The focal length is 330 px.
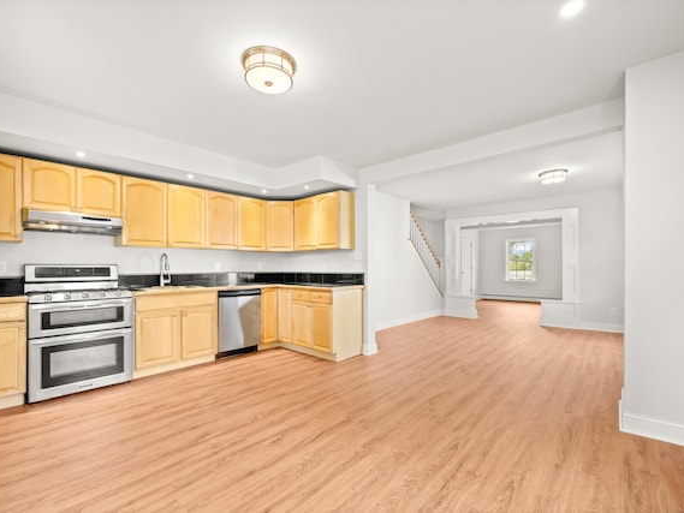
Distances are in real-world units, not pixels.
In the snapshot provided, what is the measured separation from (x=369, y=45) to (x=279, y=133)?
1693 millimetres

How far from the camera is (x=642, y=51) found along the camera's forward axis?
7.93ft

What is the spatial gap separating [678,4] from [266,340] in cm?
510

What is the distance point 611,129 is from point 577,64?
96 centimetres

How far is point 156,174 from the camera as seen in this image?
4115mm

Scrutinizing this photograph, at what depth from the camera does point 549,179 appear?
212 inches

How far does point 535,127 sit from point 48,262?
214 inches

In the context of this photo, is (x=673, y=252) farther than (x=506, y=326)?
No

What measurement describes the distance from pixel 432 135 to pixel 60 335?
4382 mm

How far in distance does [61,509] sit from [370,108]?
3.55m

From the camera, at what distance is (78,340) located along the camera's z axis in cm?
326

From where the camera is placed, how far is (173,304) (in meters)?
3.97

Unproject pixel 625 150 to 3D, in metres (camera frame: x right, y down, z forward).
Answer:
(2.22, -0.83, 2.65)

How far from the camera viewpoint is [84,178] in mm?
3546

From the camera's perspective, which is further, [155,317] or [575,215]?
[575,215]

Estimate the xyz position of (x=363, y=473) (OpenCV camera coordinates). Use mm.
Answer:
(131, 1339, 2035)

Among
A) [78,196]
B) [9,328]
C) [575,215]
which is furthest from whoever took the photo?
[575,215]

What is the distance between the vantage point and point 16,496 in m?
1.78

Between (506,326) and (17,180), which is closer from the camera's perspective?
(17,180)

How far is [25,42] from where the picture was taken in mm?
2150

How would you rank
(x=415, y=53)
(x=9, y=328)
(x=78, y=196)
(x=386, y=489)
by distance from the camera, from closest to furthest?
(x=386, y=489) → (x=415, y=53) → (x=9, y=328) → (x=78, y=196)

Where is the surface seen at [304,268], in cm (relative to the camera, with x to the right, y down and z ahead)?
(-66, 21, 576)

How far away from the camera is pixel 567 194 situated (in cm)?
694
